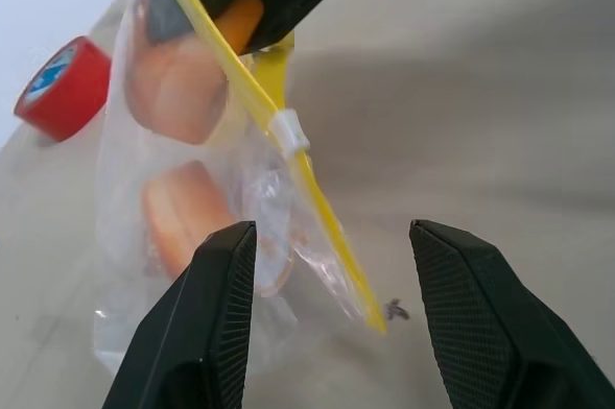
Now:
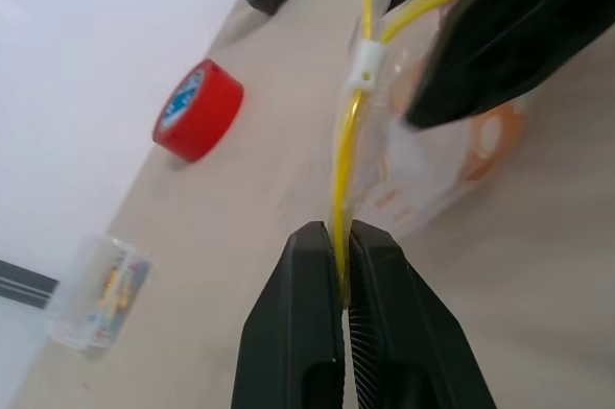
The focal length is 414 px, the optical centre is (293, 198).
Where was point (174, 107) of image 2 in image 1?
[43, 81]
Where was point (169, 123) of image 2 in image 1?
[34, 98]
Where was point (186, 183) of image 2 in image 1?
[49, 161]
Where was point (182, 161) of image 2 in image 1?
[48, 138]
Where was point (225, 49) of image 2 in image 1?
[108, 28]
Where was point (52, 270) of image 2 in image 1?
out of view
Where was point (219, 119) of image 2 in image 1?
[89, 99]
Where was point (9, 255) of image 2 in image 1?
out of view
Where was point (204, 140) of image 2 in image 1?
[71, 119]
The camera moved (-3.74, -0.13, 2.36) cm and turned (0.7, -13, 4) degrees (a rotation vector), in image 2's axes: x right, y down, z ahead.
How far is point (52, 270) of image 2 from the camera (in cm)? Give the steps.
Match in image 1: out of view, so can't triangulate
Depth ≈ 71.0 cm
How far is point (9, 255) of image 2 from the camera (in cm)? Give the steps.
Match in image 1: out of view, so can't triangulate
Depth ≈ 67.7 cm
